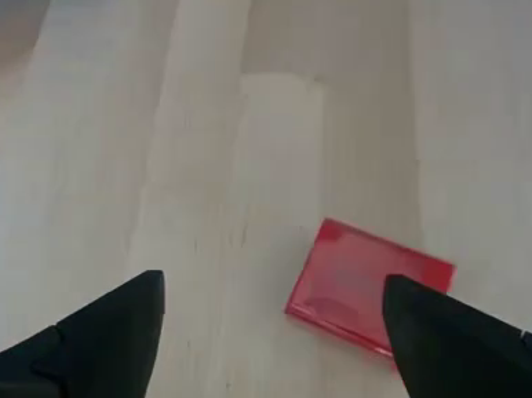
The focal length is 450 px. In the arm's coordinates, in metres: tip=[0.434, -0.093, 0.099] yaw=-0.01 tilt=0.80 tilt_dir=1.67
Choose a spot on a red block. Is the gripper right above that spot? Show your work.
Red block: at (368, 289)
Spot straight below the gripper: (280, 352)
Gap right in the picture ≈ 0.037 m
Gap up in the picture ≈ 0.019 m
Picture right, in the arm's axes = (cos(yaw), sin(yaw)) = (cos(-0.01), sin(-0.01)) = (1.000, -0.010)
Picture up, in the arm's axes = (-sin(yaw), cos(yaw)) = (0.010, 1.000)
Move = gap right × picture right + gap up × picture up = 0.037 × (1.000, -0.010) + 0.019 × (0.010, 1.000) = (0.037, 0.019) m
Target = tip + move = (0.434, -0.093) + (0.037, 0.019) = (0.471, -0.074) m
Distance to move = √(0.037² + 0.019²) = 0.042 m
Lined up (within 0.02 m)? 0.042 ≥ 0.02, so no
